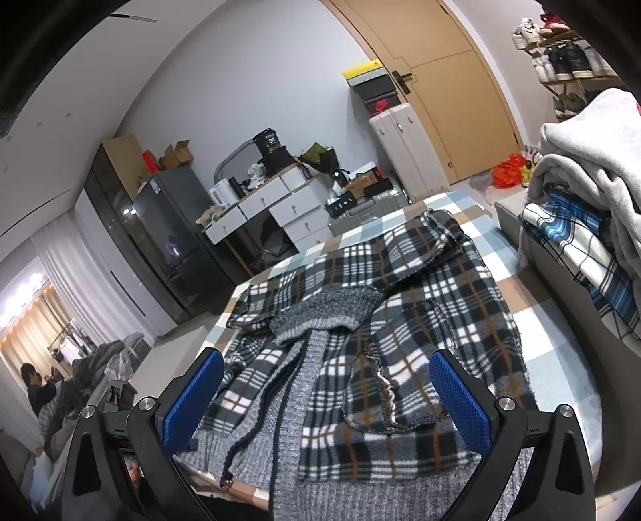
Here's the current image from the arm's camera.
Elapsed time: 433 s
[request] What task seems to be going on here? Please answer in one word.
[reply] Folding
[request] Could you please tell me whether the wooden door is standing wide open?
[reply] No, it looks closed.
[request] Depth reading at point (144,369)? Give it in mm.
[reply] 604 mm
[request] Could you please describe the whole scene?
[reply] A plaid garment with a grey lining is spread out on a checked surface in a lived-in room, with two dark gripper fingers with blue pads in front of it. Behind it are a white desk with drawers, a pale upright suitcase and a wooden door. Shoes sit on a rack at the upper right, and pale curtains hang at the left.
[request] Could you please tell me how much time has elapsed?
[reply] 433 s
